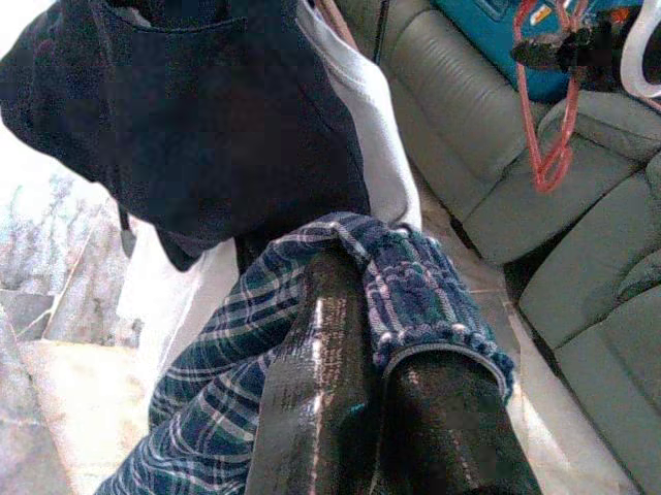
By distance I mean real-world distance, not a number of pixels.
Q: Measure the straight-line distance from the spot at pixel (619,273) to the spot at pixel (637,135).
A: 28.8 centimeters
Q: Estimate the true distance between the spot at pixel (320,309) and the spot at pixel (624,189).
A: 102.7 centimeters
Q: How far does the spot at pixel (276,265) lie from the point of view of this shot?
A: 10.8 centimeters
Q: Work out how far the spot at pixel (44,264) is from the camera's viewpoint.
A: 86.6 centimeters
